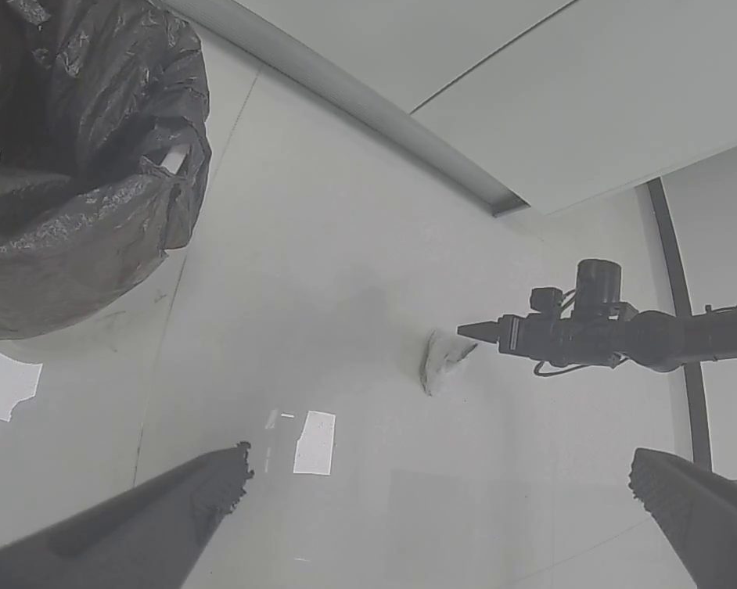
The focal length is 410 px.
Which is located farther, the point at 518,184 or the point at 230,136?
the point at 518,184

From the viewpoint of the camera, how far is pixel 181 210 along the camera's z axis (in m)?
0.259

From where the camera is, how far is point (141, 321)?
1.376ft

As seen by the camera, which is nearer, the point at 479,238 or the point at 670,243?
the point at 479,238

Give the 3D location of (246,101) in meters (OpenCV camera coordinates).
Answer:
(-0.187, -0.279, 0.555)

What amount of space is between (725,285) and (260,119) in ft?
7.692

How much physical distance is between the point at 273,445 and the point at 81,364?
22.9 cm

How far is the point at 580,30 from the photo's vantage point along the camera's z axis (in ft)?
1.301

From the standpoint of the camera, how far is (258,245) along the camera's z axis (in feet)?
1.727

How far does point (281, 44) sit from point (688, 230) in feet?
7.922

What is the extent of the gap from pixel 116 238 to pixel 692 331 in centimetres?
47.9

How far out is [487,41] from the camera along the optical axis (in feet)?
1.461

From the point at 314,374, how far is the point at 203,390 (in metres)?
0.145

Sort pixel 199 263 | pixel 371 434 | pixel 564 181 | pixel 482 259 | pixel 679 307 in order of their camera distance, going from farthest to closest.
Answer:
1. pixel 679 307
2. pixel 482 259
3. pixel 564 181
4. pixel 371 434
5. pixel 199 263

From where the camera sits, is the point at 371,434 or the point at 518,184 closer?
the point at 371,434

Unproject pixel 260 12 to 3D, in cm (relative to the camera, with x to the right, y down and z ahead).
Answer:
(-15.2, -36.0, 45.6)

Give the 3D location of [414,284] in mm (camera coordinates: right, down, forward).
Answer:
(76, -17, 682)

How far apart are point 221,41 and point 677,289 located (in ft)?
7.976

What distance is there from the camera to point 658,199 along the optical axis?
2.117 m

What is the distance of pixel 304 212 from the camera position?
22.82 inches

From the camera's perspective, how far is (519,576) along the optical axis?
0.660 metres

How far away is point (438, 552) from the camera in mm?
572

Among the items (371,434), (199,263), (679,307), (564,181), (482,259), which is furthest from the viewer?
(679,307)
